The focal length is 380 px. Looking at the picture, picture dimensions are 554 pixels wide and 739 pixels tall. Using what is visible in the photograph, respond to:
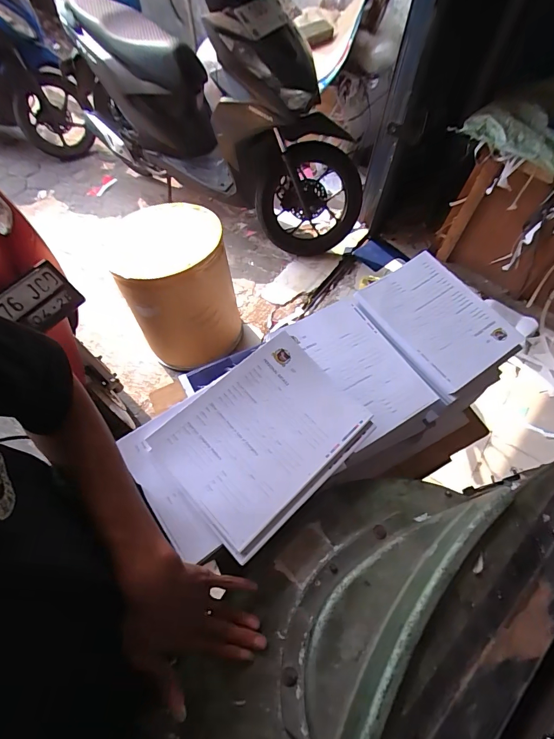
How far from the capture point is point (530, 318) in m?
1.787

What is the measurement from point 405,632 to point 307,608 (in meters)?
0.122

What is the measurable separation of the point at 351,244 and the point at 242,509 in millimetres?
1937

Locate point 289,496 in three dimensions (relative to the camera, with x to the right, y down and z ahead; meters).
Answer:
(0.015, 0.155, 0.471)

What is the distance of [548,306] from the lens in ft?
5.643

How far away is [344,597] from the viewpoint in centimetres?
44.8

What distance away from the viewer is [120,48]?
5.560ft

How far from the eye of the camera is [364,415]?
532 millimetres

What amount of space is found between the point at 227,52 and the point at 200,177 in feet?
1.911

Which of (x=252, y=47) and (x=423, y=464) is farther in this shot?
(x=252, y=47)

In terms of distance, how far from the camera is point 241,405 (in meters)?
0.531

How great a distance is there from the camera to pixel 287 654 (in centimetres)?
43.7

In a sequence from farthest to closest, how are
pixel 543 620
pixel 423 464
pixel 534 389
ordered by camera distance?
pixel 534 389 > pixel 423 464 > pixel 543 620

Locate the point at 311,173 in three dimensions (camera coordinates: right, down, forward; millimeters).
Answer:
(200, -1138, 2240)

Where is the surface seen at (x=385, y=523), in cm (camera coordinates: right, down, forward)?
(14.5, 20.5, 51.3)

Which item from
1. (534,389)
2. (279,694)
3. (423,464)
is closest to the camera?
(279,694)

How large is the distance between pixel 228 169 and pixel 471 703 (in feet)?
6.629

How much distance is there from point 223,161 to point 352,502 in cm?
179.7

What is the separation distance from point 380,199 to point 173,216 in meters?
1.004

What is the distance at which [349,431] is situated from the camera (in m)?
0.521

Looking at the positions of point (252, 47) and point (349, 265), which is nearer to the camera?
point (252, 47)

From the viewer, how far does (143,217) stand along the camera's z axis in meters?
1.667

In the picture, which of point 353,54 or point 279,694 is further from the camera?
point 353,54
